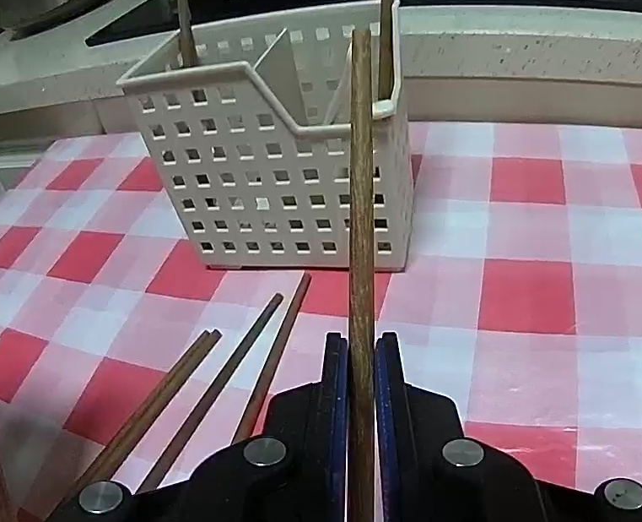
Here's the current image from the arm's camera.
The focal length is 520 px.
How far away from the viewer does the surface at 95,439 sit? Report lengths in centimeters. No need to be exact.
Approximately 27cm.
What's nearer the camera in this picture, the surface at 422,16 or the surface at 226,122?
The surface at 226,122.
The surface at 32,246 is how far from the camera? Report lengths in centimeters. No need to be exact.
Approximately 43cm.
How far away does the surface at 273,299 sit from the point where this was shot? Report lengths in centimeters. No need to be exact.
Approximately 32cm.
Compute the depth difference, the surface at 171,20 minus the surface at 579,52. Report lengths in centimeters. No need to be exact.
Approximately 19cm.
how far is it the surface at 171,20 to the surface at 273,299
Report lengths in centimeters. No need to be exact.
Approximately 38cm.
